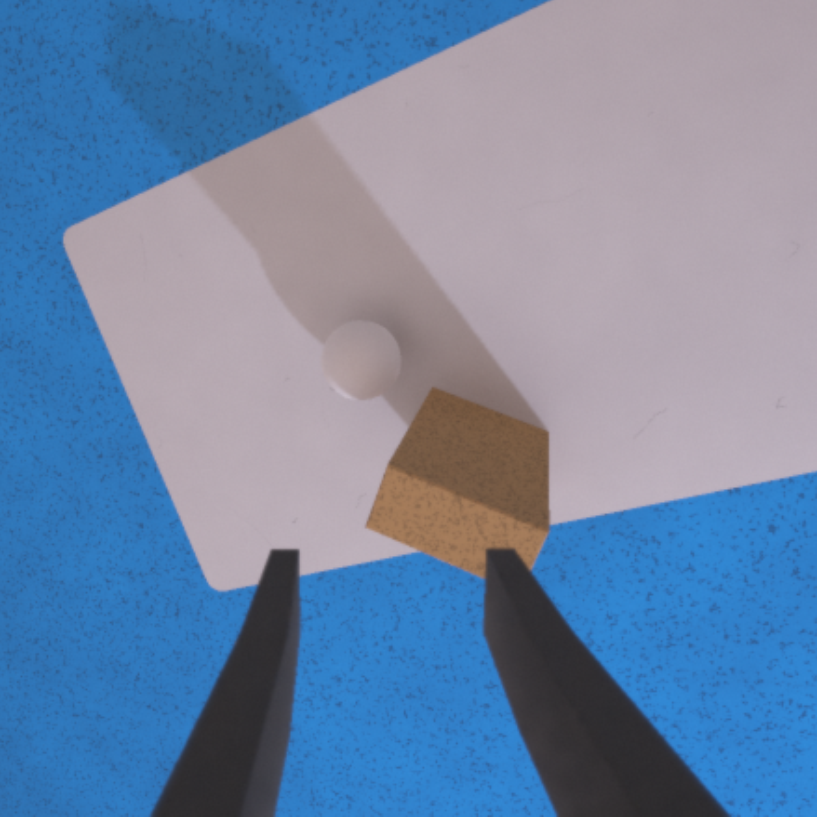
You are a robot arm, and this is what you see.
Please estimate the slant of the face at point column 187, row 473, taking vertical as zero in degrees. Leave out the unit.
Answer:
90
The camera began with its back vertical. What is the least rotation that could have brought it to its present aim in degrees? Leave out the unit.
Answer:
69
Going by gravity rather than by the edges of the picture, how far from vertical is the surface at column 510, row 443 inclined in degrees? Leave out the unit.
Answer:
0
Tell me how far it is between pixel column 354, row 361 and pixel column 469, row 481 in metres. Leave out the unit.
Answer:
0.087
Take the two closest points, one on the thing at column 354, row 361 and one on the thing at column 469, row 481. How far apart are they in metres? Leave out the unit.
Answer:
0.017
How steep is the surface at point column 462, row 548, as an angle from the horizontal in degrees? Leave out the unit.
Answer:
0
